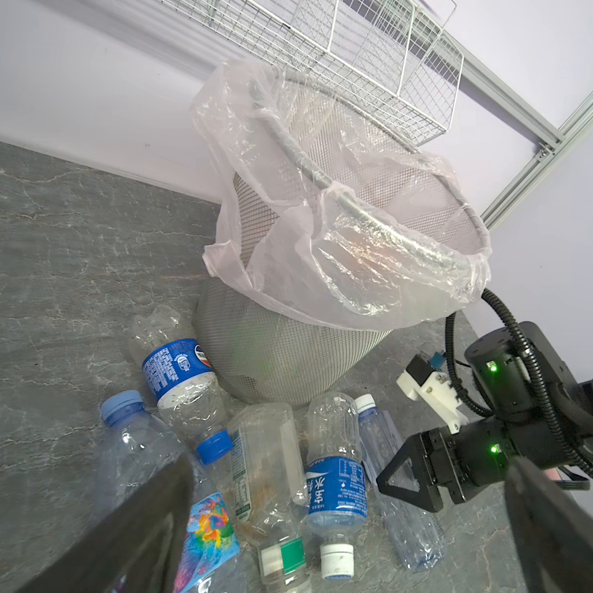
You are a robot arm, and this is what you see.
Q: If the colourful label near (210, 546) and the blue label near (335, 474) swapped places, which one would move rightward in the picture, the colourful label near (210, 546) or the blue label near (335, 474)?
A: the colourful label
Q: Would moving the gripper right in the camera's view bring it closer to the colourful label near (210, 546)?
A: no
